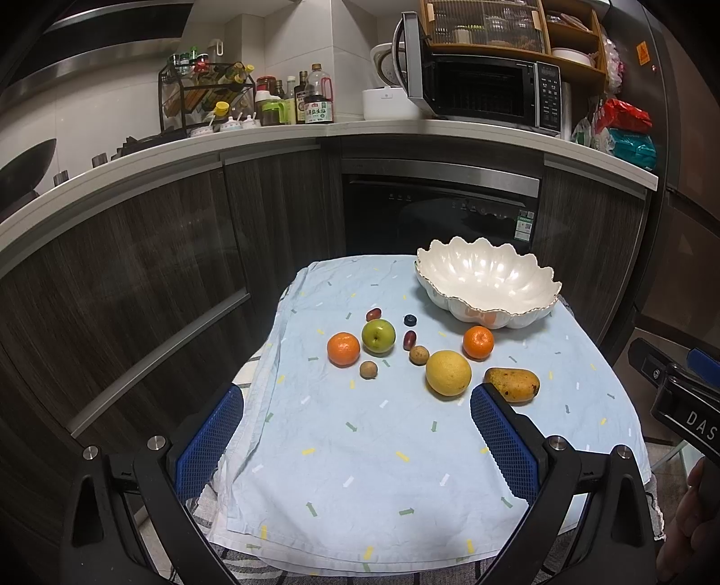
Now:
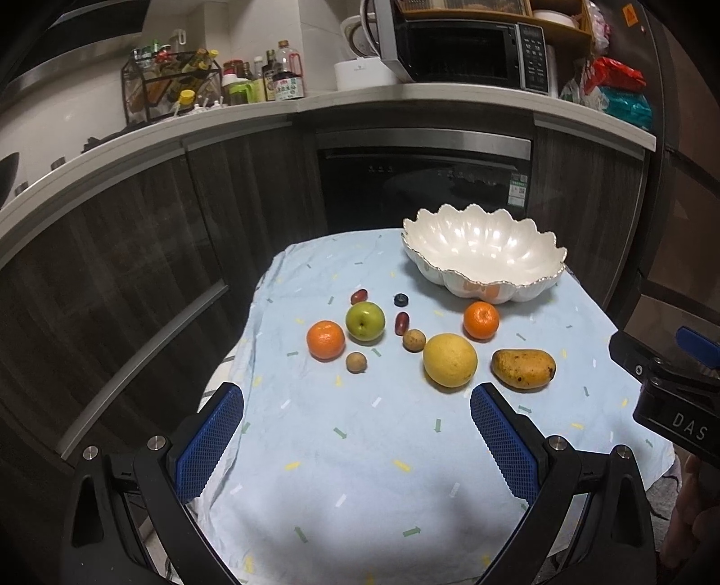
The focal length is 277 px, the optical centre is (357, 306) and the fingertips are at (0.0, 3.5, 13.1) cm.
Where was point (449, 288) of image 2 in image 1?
[453, 312]
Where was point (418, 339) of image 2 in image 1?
[423, 354]
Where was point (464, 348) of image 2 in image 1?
[461, 363]
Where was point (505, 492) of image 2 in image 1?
[488, 485]
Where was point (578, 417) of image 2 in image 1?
[558, 430]
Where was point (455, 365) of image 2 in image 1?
[451, 376]
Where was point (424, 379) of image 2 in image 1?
[425, 388]
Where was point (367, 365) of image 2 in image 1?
[377, 372]
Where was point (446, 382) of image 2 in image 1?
[443, 391]
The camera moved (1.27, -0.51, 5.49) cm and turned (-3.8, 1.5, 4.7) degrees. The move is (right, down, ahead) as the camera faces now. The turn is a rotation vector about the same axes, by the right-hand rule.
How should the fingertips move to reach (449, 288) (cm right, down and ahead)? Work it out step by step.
In image 1: (453, 312)
Lens distortion: small
Corrected for the turn = (453, 312) rotated by (3.8, -1.5, -4.7) degrees = (445, 286)
Disparity in x = 445 − 449 = -4 px, too small to triangulate
Depth ≈ 35.6 cm
Right of the camera ≈ 12.4 cm
Down from the camera ≈ -2.5 cm
Offset = (right, down, depth) − fingertips = (12.4, -2.5, 35.6) − (0.0, 3.5, 13.1) = (12.4, -6.0, 22.5) cm
Between the fingers? no
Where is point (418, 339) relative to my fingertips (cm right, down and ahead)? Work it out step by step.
In image 1: (423, 354)
Lens distortion: small
Corrected for the turn = (423, 354) rotated by (3.8, -1.5, -4.7) degrees = (418, 330)
Disparity in y = 330 − 339 = -9 px, too small to triangulate
Depth ≈ 31.6 cm
Right of the camera ≈ 7.2 cm
Down from the camera ≈ 3.8 cm
Offset = (right, down, depth) − fingertips = (7.2, 3.8, 31.6) − (0.0, 3.5, 13.1) = (7.2, 0.3, 18.5) cm
Between the fingers? no
